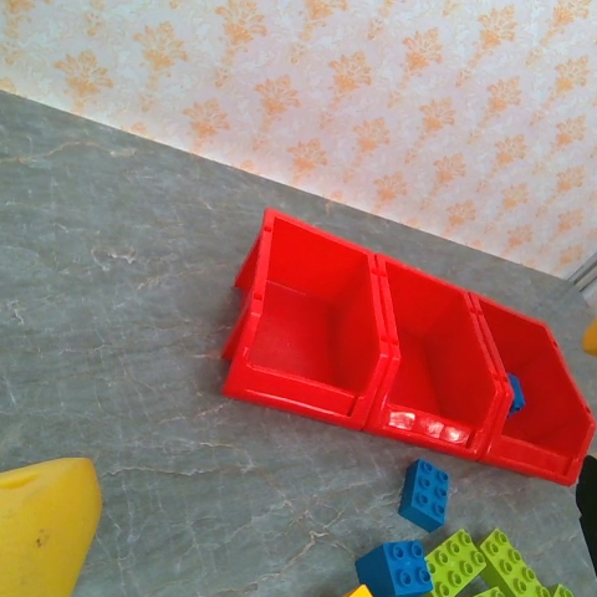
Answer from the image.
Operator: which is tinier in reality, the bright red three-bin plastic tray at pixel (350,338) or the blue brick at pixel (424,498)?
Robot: the blue brick
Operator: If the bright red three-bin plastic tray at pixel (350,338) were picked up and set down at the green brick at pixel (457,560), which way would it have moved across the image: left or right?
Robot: right
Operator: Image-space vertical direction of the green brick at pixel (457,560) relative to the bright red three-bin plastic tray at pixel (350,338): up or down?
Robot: down
